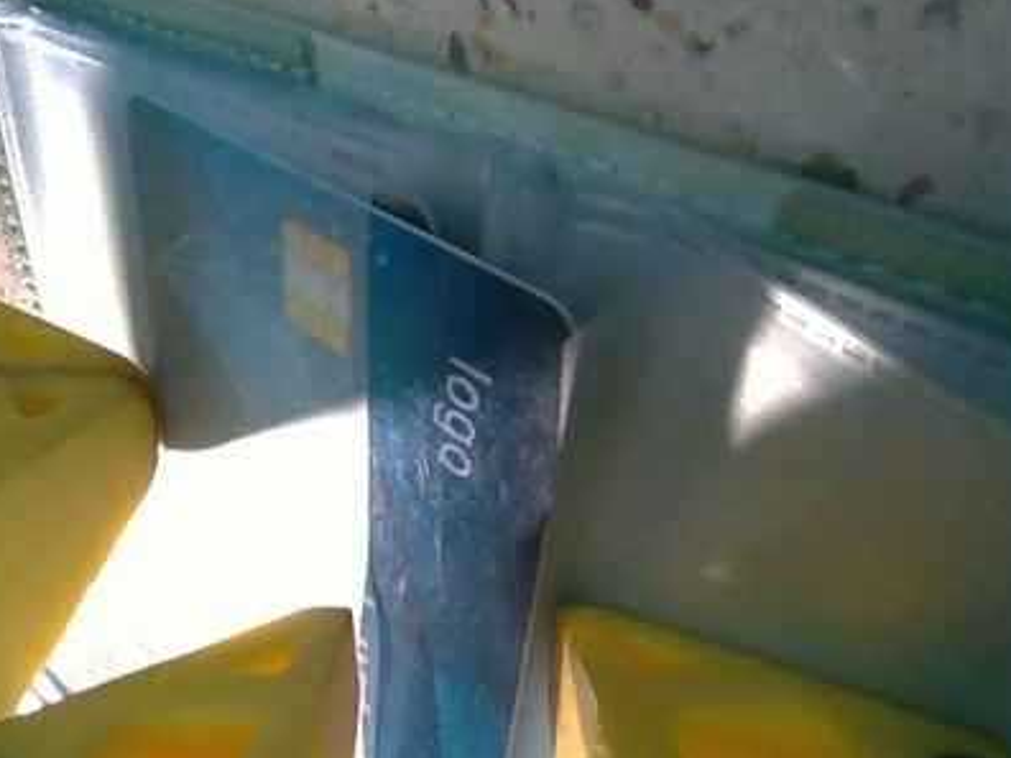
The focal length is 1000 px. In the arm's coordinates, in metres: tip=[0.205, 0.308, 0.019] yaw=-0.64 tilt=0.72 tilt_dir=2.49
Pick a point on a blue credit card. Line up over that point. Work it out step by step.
Blue credit card: at (460, 430)
Where the gripper would land: (482, 630)
Gap right in the picture ≈ -0.003 m
Gap up in the picture ≈ 0.022 m
Picture right, in the arm's axes = (cos(yaw), sin(yaw)) = (cos(-0.64), sin(-0.64)) = (0.802, -0.597)
Picture up, in the arm's axes = (-sin(yaw), cos(yaw)) = (0.597, 0.802)
Move = gap right × picture right + gap up × picture up = -0.003 × (0.802, -0.597) + 0.022 × (0.597, 0.802) = (0.011, 0.019) m
Target = tip + move = (0.205, 0.308) + (0.011, 0.019) = (0.216, 0.327) m
Length of the move = √(0.011² + 0.019²) = 0.022 m
Lined up before moving (within 0.02 m)? 0.022 ≥ 0.02, so no
